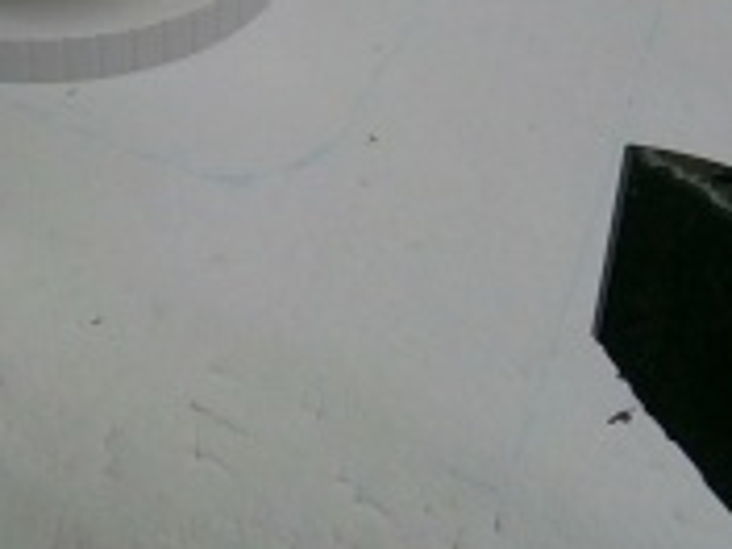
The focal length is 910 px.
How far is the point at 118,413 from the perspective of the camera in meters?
0.186

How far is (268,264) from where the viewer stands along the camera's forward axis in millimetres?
220

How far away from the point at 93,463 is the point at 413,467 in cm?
6.5

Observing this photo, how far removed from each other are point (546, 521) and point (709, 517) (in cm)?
3.3

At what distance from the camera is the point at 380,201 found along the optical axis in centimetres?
24.0

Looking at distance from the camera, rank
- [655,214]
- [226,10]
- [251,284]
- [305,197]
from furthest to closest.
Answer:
[226,10] → [305,197] → [251,284] → [655,214]

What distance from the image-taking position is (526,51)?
295mm

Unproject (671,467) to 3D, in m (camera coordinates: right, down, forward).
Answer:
(0.062, 0.040, 0.202)

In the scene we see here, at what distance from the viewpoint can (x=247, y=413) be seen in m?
0.192

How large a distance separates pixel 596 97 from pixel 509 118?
0.030 m

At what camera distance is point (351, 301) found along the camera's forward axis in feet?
0.711

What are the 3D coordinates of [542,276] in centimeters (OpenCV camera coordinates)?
(4.2, 0.0, 23.2)

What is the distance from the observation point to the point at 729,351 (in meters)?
0.095

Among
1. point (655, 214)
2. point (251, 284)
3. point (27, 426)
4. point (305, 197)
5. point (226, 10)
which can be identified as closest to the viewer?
point (655, 214)

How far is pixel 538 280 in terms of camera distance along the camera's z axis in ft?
0.757

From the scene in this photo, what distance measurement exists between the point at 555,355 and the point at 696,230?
4.71 inches

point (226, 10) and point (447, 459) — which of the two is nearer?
point (447, 459)

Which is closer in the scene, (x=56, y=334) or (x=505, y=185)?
(x=56, y=334)

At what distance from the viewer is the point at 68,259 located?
21.0 cm

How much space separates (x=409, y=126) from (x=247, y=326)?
0.087 meters

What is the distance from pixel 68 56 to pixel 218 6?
0.163 ft

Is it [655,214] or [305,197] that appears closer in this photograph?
[655,214]

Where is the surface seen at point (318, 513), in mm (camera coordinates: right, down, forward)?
(-10, 47, 180)
